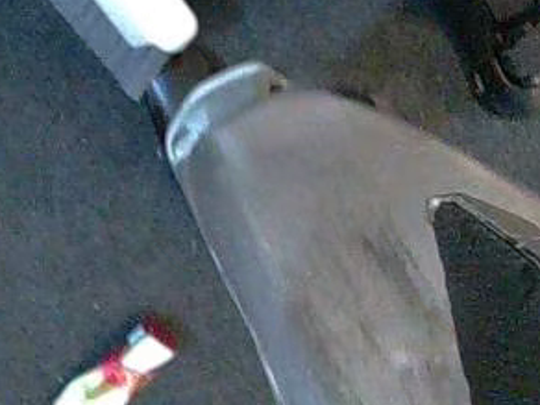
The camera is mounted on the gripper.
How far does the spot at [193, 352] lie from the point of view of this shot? 66.8 cm
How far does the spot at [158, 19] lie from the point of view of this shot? 53.6 cm
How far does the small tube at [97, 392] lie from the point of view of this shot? 64.1 cm
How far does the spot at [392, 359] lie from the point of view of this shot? 12.2 cm
